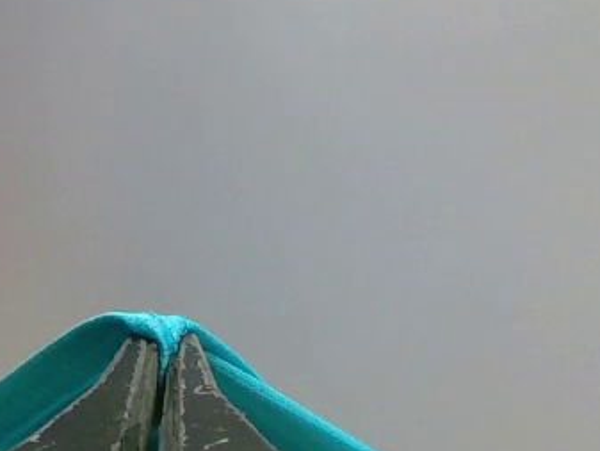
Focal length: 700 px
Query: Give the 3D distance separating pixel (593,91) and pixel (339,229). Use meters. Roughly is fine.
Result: 0.28m.
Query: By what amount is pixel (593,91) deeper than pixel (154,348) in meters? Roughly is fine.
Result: 0.62m.
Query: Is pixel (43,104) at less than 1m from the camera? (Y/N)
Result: Y.
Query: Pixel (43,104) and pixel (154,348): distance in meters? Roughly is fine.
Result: 0.61m.
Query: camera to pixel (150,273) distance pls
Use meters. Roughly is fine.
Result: 0.76m.
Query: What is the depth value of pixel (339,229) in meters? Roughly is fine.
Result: 0.77m.
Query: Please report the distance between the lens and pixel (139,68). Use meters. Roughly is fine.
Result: 0.68m.
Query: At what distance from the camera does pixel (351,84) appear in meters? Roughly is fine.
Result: 0.72m.
